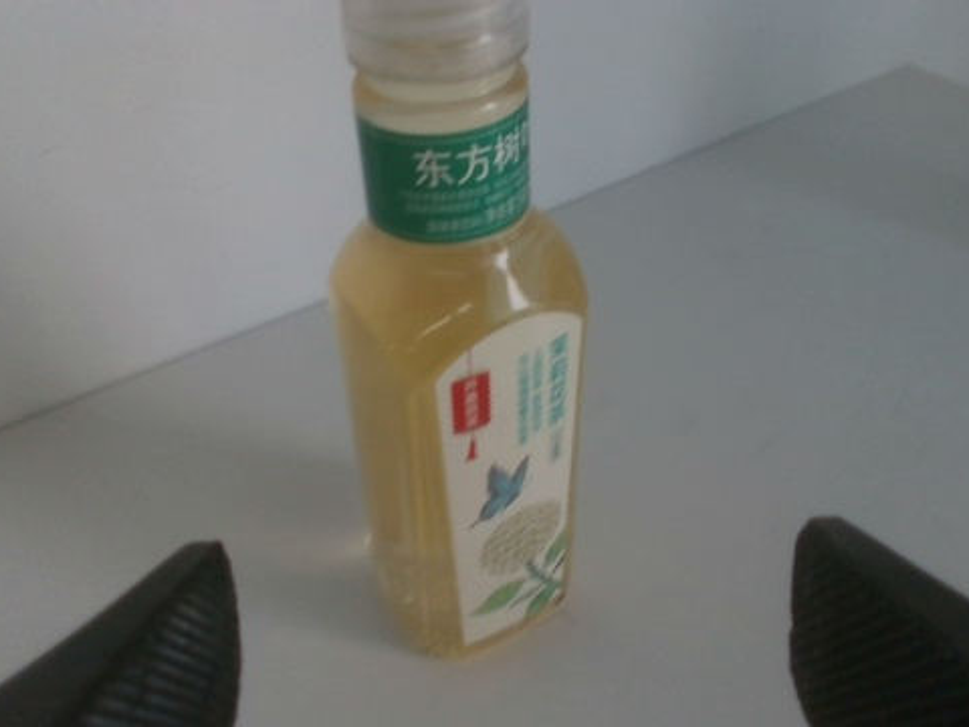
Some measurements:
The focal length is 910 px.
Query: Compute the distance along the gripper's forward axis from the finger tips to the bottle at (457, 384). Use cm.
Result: 12 cm.
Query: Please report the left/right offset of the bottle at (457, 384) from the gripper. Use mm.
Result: 12 mm left.
